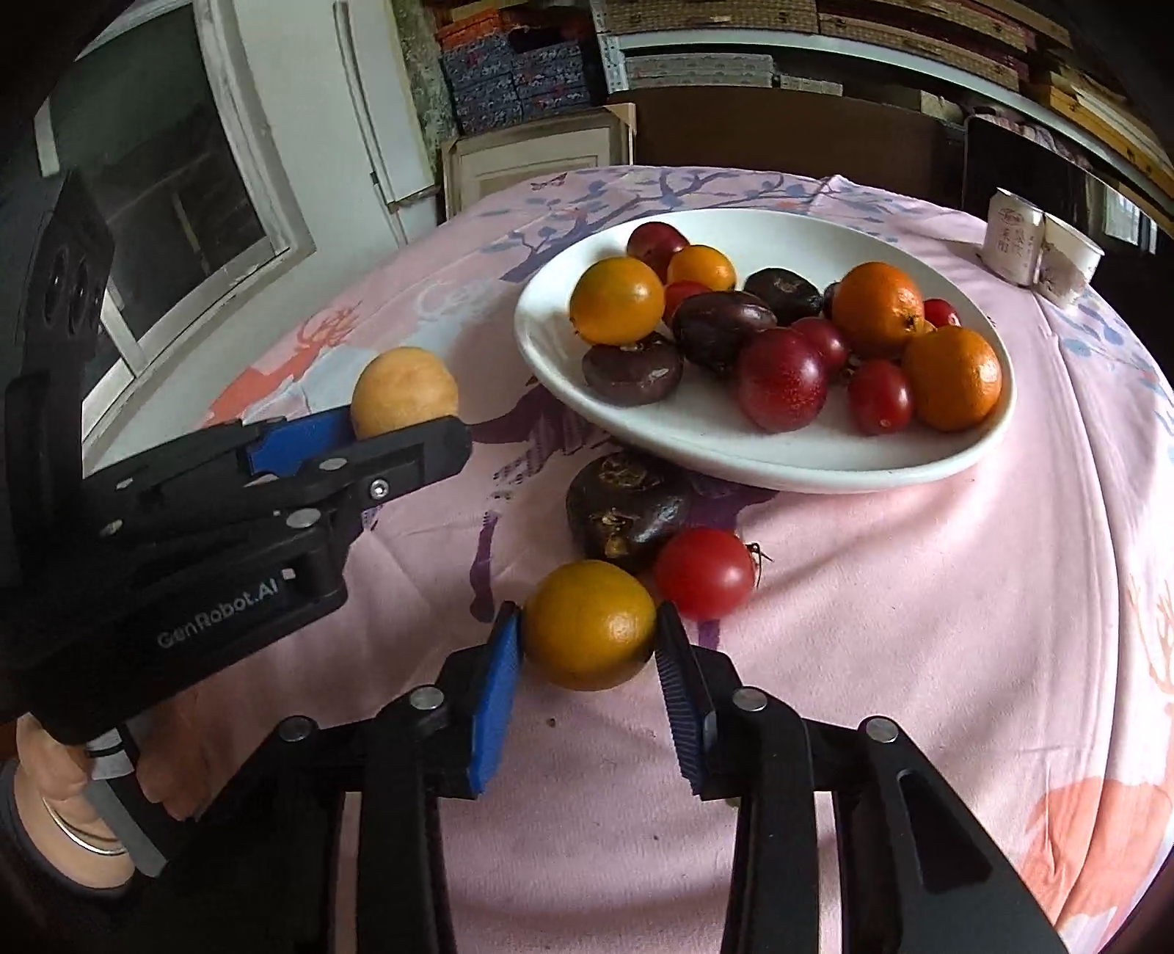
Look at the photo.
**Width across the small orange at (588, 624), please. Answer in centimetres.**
3.4 centimetres

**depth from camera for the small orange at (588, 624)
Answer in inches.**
4.2 inches

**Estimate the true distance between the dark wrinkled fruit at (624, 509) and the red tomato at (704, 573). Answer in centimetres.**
3.3 centimetres

